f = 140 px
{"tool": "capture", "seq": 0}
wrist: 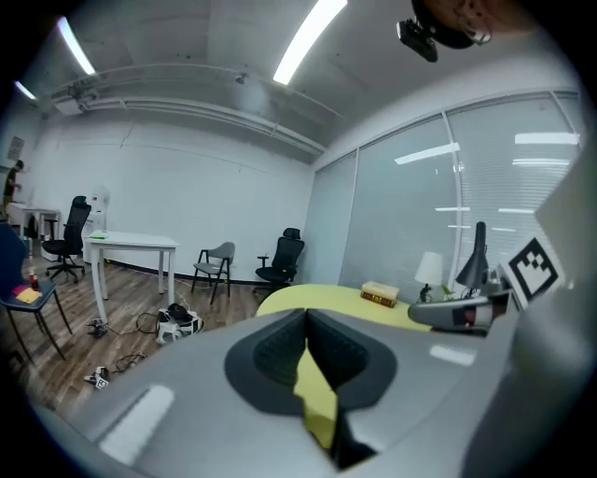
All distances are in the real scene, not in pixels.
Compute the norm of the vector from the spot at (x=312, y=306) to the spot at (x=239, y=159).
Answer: I'd say 2.65m.
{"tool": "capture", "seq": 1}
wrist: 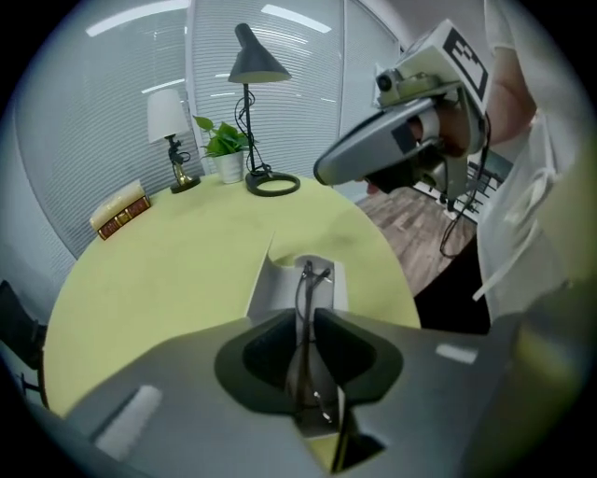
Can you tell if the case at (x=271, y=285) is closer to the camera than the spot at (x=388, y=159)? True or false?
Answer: False.
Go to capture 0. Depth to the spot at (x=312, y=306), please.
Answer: Depth: 0.64m.
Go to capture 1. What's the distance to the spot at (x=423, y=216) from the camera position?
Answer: Close to 1.62m.
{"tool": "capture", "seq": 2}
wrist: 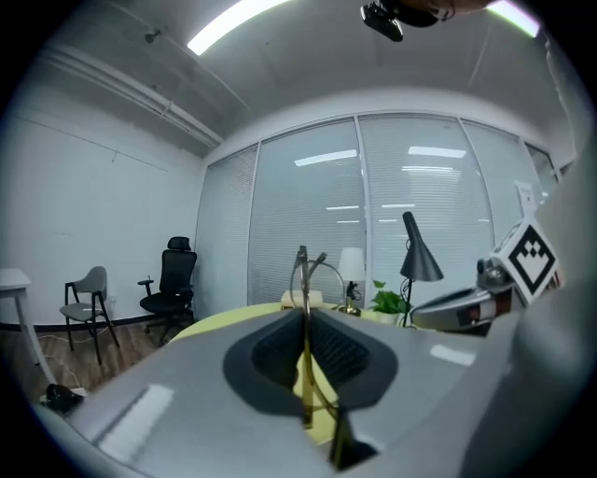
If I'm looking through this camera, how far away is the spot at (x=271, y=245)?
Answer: Roughly 1.26m from the viewpoint.
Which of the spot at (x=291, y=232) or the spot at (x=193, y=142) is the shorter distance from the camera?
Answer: The spot at (x=291, y=232) is closer to the camera.
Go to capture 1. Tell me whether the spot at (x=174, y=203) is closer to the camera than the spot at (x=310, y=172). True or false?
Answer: True.
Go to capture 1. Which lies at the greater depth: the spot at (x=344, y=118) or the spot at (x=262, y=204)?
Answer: The spot at (x=344, y=118) lies farther out.
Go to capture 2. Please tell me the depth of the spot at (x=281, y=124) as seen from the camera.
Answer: I'd estimate 1.42m.
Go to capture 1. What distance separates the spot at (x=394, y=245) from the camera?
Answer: 1.21m from the camera.
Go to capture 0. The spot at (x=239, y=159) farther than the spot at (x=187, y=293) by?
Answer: Around 0.65m, I think.
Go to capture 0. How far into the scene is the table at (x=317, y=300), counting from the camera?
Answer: That's 0.74m.
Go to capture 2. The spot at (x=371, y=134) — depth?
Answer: 1.02m or so.
